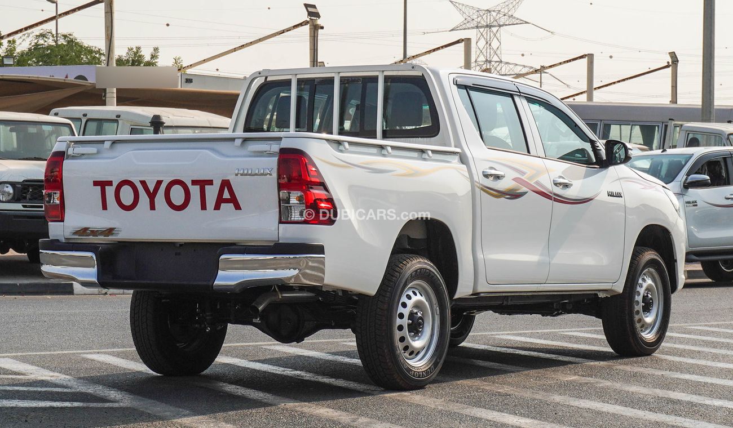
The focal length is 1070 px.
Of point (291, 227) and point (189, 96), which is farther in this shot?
point (189, 96)

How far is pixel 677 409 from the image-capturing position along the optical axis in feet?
20.0

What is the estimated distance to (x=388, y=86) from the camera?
7.46m

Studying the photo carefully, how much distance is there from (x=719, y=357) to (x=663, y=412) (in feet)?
8.15

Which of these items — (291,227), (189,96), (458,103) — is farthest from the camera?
(189,96)

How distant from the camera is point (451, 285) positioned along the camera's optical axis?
7.02 metres

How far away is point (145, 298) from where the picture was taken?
276 inches

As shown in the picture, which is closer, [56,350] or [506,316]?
[56,350]

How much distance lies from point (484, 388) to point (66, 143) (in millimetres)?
3005

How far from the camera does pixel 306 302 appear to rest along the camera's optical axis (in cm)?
644

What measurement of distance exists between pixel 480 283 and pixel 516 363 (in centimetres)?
124

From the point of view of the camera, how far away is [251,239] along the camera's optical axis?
19.2 feet

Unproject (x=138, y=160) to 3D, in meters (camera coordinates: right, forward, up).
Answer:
(-1.31, 6.16, 0.31)

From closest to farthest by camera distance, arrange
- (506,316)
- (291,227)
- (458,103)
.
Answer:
(291,227) → (458,103) → (506,316)

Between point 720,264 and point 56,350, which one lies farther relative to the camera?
point 720,264

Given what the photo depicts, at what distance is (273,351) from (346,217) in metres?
2.84

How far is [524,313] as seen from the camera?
8.23 meters

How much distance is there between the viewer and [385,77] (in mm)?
7488

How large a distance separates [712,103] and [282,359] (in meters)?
16.9

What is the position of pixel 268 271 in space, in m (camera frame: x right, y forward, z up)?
(-0.52, 5.71, -0.31)

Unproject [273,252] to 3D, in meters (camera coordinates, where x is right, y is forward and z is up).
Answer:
(-0.50, 5.71, -0.20)

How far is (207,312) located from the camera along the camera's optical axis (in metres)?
6.73

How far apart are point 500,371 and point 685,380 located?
1263 mm
